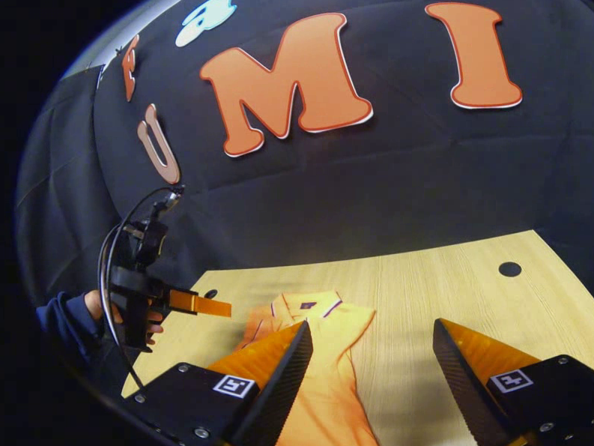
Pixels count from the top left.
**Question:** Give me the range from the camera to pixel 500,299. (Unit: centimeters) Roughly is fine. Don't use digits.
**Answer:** Thirty-one centimetres

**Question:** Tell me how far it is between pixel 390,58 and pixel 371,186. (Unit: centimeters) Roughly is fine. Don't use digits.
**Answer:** Thirty-one centimetres

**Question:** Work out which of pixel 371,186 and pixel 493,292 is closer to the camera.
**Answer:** Pixel 493,292

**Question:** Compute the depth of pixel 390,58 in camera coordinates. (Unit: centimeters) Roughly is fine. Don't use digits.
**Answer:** Thirty-two centimetres

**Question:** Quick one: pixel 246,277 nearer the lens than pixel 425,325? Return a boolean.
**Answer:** False

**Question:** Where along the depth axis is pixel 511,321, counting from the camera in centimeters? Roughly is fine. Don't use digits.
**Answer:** Twenty-six centimetres

